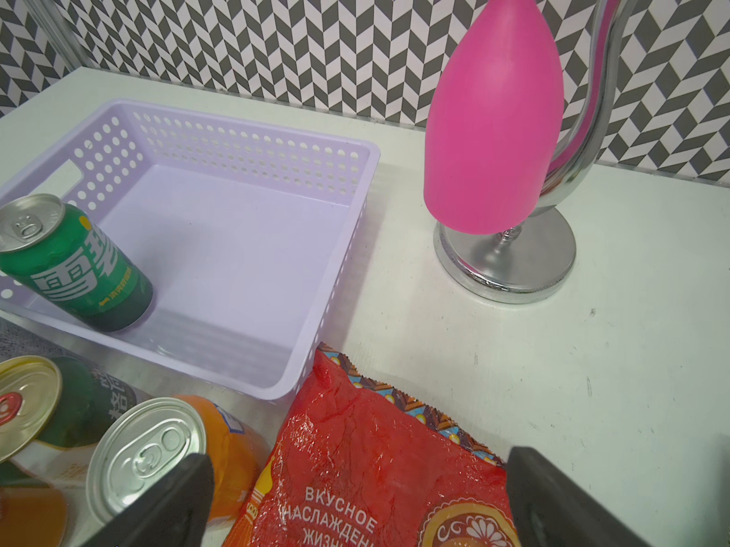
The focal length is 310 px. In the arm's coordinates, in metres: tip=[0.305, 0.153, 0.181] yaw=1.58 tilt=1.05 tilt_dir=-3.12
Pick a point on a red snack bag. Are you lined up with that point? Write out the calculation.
Red snack bag: pixel (377, 473)
Where the gripper would land if it went straight down: (347, 483)
Error right in the image ≈ 0.020 m
Error up in the image ≈ 0.006 m
Image right, in the arm's axes = (cos(yaw), sin(yaw)) = (cos(1.58), sin(1.58)) = (-0.009, 1.000)
Image up, in the arm's axes = (-sin(yaw), cos(yaw)) = (-1.000, -0.009)
Move = error right × image right + error up × image up = 0.020 × (-0.009, 1.000) + 0.006 × (-1.000, -0.009) = (-0.006, 0.020) m
Target = tip + move = (0.305, 0.153) + (-0.006, 0.020) = (0.299, 0.173) m
Distance to move = √((-0.006)² + 0.020²) = 0.021 m
Lined up (within 0.02 m)? 0.021 ≥ 0.02, so no
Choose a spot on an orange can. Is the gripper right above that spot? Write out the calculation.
Orange can: pixel (169, 428)
Where the gripper would land if it went straight down: (347, 483)
Error right in the image ≈ -0.088 m
Error up in the image ≈ 0.018 m
Image right, in the arm's axes = (cos(yaw), sin(yaw)) = (cos(1.58), sin(1.58)) = (-0.009, 1.000)
Image up, in the arm's axes = (-sin(yaw), cos(yaw)) = (-1.000, -0.009)
Move = error right × image right + error up × image up = -0.088 × (-0.009, 1.000) + 0.018 × (-1.000, -0.009) = (-0.017, -0.088) m
Target = tip + move = (0.305, 0.153) + (-0.017, -0.088) = (0.288, 0.065) m
Distance to move = √((-0.017)² + (-0.088)²) = 0.090 m
Lined up (within 0.02 m)? 0.090 ≥ 0.02, so no
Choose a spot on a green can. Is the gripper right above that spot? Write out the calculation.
Green can: pixel (45, 244)
Where the gripper would land if it went straight down: (347, 483)
Error right in the image ≈ -0.216 m
Error up in the image ≈ 0.131 m
Image right, in the arm's axes = (cos(yaw), sin(yaw)) = (cos(1.58), sin(1.58)) = (-0.009, 1.000)
Image up, in the arm's axes = (-sin(yaw), cos(yaw)) = (-1.000, -0.009)
Move = error right × image right + error up × image up = -0.216 × (-0.009, 1.000) + 0.131 × (-1.000, -0.009) = (-0.129, -0.217) m
Target = tip + move = (0.305, 0.153) + (-0.129, -0.217) = (0.176, -0.064) m
Distance to move = √((-0.129)² + (-0.217)²) = 0.252 m
Lined up (within 0.02 m)? 0.252 ≥ 0.02, so no
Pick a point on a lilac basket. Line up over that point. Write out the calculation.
Lilac basket: pixel (227, 202)
Where the gripper would land if it went straight down: (347, 483)
Error right in the image ≈ -0.144 m
Error up in the image ≈ 0.276 m
Image right, in the arm's axes = (cos(yaw), sin(yaw)) = (cos(1.58), sin(1.58)) = (-0.009, 1.000)
Image up, in the arm's axes = (-sin(yaw), cos(yaw)) = (-1.000, -0.009)
Move = error right × image right + error up × image up = -0.144 × (-0.009, 1.000) + 0.276 × (-1.000, -0.009) = (-0.275, -0.146) m
Target = tip + move = (0.305, 0.153) + (-0.275, -0.146) = (0.030, 0.007) m
Distance to move = √((-0.275)² + (-0.146)²) = 0.311 m
Lined up to begin with (within 0.02 m)? 0.311 ≥ 0.02, so no
